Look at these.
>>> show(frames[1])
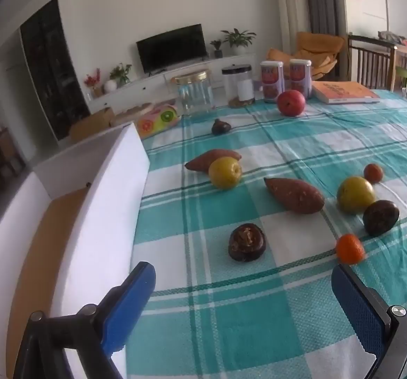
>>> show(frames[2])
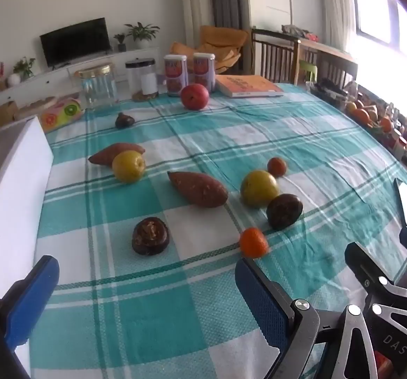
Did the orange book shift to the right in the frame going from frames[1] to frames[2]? No.
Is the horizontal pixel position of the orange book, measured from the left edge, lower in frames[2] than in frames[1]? Yes.
